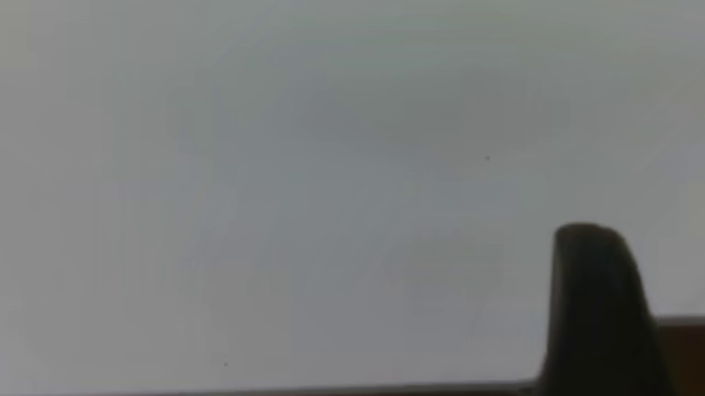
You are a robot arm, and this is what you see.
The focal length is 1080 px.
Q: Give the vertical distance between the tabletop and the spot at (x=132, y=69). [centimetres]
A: about 0.0 cm
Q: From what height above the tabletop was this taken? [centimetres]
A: about 45.5 cm
